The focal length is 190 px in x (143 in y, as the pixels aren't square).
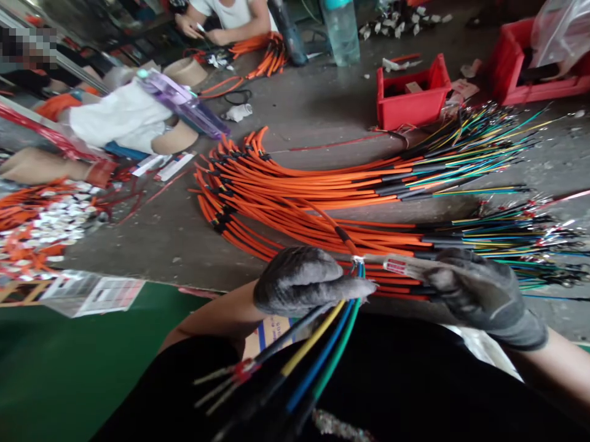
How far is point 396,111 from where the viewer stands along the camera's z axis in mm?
450

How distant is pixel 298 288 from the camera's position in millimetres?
149

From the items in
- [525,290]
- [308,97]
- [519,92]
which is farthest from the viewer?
[308,97]

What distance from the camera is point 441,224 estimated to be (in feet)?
1.135

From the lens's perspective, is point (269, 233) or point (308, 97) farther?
point (308, 97)

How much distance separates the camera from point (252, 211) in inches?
20.69

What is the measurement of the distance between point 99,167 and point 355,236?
1266 mm

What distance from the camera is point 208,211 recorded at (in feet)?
2.068

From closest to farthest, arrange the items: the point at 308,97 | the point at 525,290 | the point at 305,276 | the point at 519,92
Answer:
1. the point at 305,276
2. the point at 525,290
3. the point at 519,92
4. the point at 308,97

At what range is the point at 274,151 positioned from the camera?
26.38 inches

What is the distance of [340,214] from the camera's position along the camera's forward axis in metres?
0.462

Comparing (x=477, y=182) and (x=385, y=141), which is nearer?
(x=477, y=182)

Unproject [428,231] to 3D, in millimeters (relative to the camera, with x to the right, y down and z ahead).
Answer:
(270, 27, 348)

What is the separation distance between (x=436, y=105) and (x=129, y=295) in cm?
237.0

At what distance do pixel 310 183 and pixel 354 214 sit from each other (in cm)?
15.2

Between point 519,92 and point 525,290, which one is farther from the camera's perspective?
point 519,92

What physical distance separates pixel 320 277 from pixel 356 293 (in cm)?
3.1

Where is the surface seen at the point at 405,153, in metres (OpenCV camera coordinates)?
(0.277, -0.227, 0.444)

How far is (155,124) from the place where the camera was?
2.674ft

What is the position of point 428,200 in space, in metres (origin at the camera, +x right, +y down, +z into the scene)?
(0.295, -0.060, 0.381)

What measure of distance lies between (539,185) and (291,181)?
53.4cm

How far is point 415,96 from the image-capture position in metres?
0.405

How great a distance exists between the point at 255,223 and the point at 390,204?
0.359 metres
